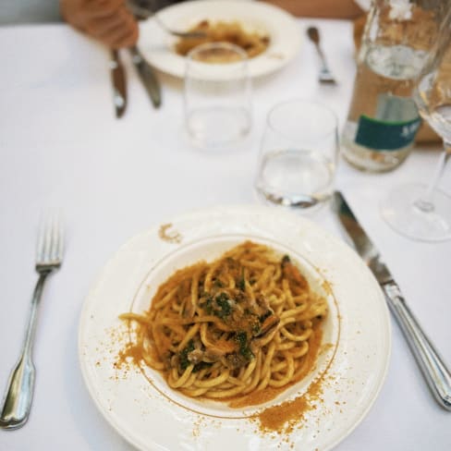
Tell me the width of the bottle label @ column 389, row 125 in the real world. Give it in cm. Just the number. 7.3
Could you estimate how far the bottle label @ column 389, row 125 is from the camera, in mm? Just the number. 740
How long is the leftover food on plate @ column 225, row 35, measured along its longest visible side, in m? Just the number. 0.123
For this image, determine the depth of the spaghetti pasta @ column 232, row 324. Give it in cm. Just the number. 63.9
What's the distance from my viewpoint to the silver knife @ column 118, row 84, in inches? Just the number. 35.4
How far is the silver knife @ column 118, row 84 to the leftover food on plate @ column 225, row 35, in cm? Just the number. 17.0
